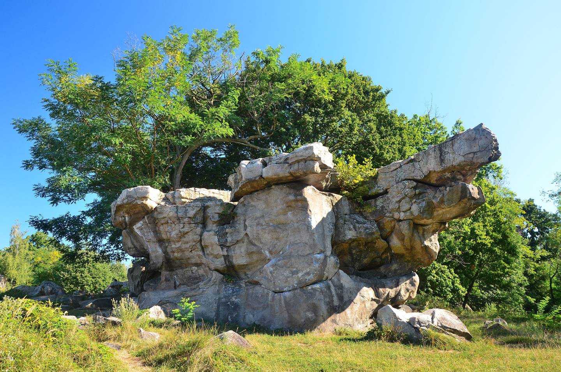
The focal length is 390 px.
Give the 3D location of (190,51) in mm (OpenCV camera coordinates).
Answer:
(-5140, -7704, 22406)

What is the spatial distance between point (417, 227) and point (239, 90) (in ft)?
42.3

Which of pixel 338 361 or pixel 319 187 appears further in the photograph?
pixel 319 187

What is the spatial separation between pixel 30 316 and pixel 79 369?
1501 mm

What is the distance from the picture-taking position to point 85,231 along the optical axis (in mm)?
20891

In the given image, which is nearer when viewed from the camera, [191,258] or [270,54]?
[191,258]

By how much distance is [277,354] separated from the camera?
997 centimetres

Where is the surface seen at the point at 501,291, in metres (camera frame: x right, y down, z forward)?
(12.66, 6.00, 22.38)

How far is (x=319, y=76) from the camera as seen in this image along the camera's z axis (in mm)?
24531

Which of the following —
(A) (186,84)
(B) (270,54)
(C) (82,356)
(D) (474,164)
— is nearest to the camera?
(C) (82,356)

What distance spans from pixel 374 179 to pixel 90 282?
82.3 feet

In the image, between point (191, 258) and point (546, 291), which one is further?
point (546, 291)

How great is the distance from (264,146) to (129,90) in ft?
29.7

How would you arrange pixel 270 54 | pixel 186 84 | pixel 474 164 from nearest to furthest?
1. pixel 474 164
2. pixel 186 84
3. pixel 270 54

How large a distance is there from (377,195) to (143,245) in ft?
32.7

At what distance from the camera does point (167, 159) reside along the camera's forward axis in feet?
69.1

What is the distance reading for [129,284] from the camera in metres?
18.5

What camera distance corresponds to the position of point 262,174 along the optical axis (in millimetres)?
14500

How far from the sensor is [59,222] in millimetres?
21547

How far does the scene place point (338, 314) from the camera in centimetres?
1381

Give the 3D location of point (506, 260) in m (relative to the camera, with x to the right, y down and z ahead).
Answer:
(13.03, 4.28, 22.56)

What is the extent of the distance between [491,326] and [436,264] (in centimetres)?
849

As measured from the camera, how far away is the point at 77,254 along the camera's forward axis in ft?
74.6
